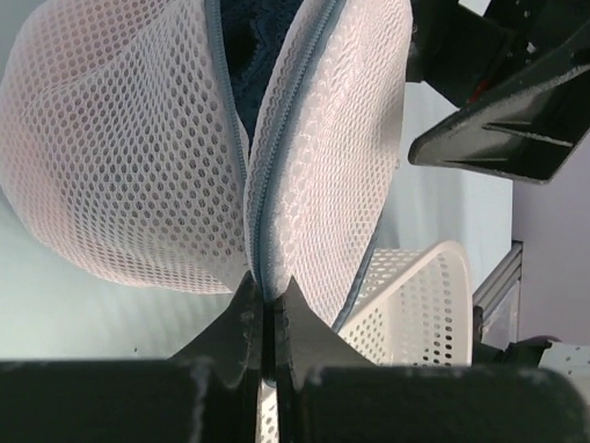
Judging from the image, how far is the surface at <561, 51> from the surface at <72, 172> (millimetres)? 203 millimetres
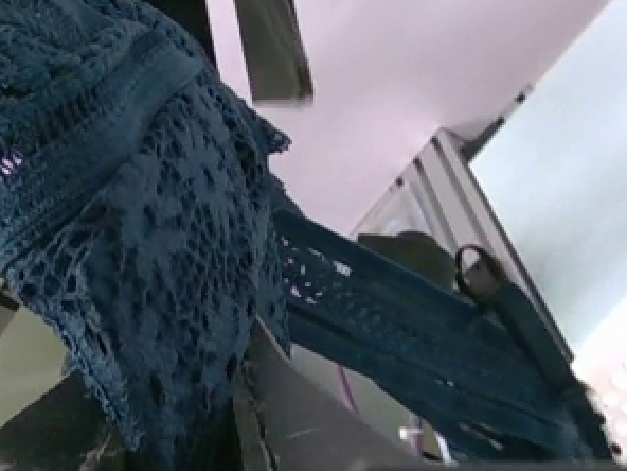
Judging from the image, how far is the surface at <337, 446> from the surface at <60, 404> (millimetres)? 32 millimetres
